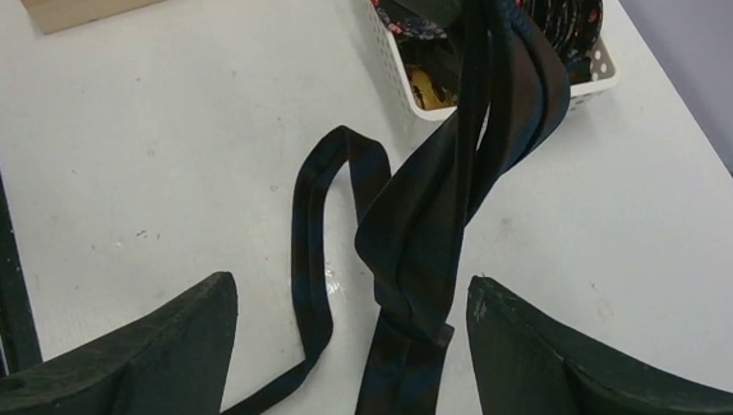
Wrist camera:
distance camera to the point at (501, 400) (millimeters) ... 114
the point at (69, 123) z-depth (millimeters) ... 551
depth of the point at (254, 69) (millimeters) ... 591
